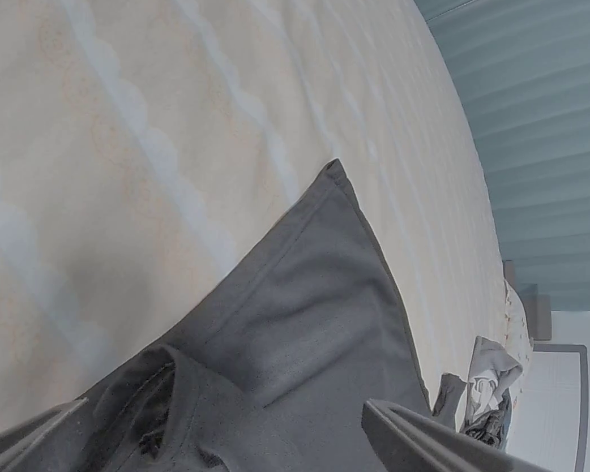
Query: From the camera, how far is the surface at (214, 314) in inches?
Result: Approx. 5.5 inches.
Query: In this picture, how far from the camera is the surface at (373, 327) in inches?
Result: Approx. 10.0 inches.
Query: Identify whichever of the surface at (377, 228) and the surface at (136, 192) lies farther from the camera.
Result: The surface at (377, 228).
Query: Need depth of the surface at (124, 121) from the camera. In inches, please.
Result: Approx. 4.8 inches.
Query: How far away does the surface at (262, 181) sit from the point where this was shot in inches?
Result: Approx. 7.2 inches.
Query: What is the true 3D distance from the surface at (315, 217) to the surface at (124, 121) in inches?
Result: Approx. 5.4 inches.
Query: Q: distance between the surface at (377, 228) and the surface at (373, 327) in inches?
Result: Approx. 3.8 inches.
Query: So how far is the surface at (262, 181) from the surface at (214, 314) in inches?
Result: Approx. 3.5 inches.
